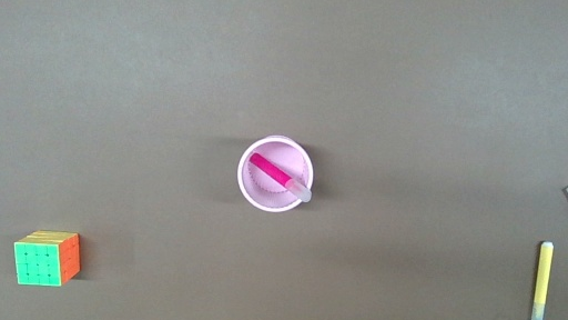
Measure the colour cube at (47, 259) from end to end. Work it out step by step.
Real size ≈ 7.7 cm
Endpoints: (47, 231), (47, 285)
Size in pixels = 285 − 231 = 54 px
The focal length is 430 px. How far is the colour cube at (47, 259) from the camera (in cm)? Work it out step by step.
Distance = focal length × real size / size in pixels = 430 × 7.7 / 54 = 61.3 cm
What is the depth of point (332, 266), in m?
0.644
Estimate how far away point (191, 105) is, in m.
0.588
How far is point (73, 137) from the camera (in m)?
0.595
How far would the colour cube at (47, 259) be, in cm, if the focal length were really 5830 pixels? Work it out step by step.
Distance = focal length × real size / size in pixels = 5830 × 7.7 / 54 = 831.3 cm
